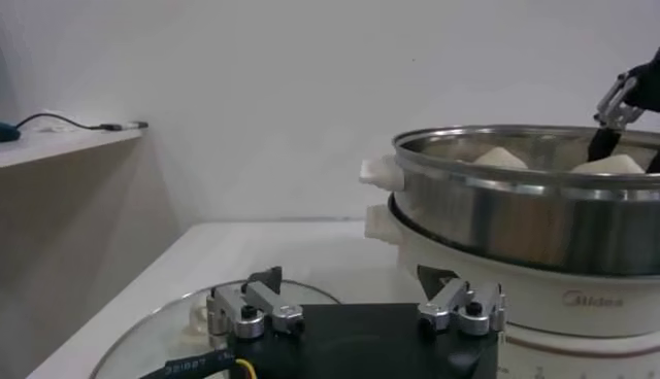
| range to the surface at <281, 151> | 695 millimeters |
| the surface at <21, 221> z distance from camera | 756 millimeters |
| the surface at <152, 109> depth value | 679 millimeters |
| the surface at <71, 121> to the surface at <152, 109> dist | 144 millimeters |
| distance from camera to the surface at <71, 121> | 643 millimeters |
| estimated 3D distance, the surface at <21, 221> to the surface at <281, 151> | 618 millimeters |
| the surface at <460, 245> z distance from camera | 279 millimeters |
